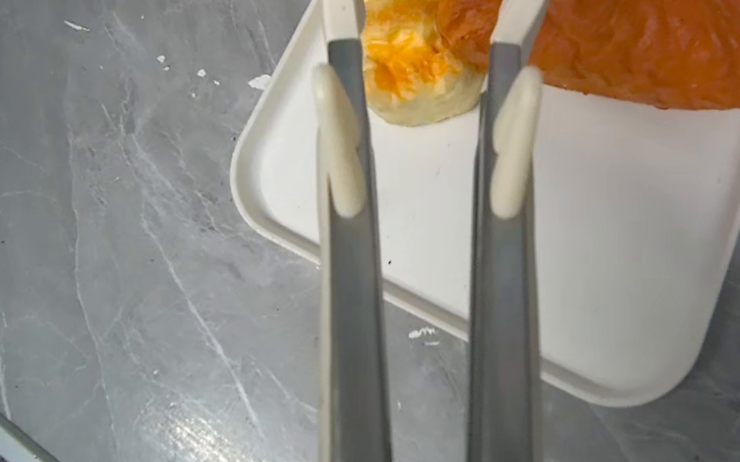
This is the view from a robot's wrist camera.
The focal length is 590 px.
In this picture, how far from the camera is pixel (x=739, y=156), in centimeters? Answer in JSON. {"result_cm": 24}
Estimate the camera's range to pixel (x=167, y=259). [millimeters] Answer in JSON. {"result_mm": 305}
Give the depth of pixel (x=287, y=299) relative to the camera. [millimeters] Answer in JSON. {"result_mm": 284}
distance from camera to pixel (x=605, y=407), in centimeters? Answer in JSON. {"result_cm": 24}
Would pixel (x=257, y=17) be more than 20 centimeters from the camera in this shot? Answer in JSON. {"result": true}
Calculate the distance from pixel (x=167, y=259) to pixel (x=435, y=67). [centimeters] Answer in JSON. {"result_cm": 16}
